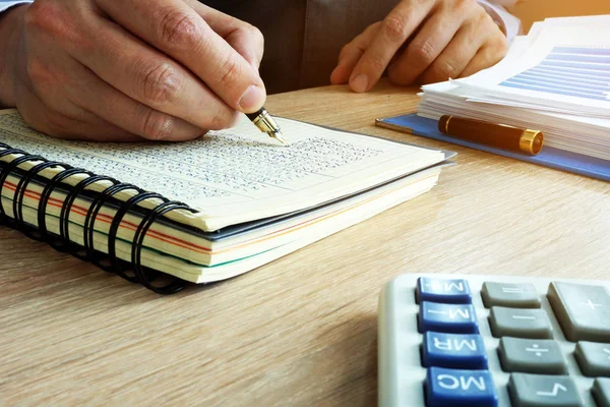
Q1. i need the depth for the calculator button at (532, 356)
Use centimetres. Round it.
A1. 25

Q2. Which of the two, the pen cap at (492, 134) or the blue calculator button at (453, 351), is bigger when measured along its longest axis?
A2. pen cap

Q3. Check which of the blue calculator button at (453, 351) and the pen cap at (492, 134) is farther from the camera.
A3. pen cap

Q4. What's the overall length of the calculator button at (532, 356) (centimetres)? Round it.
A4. 2

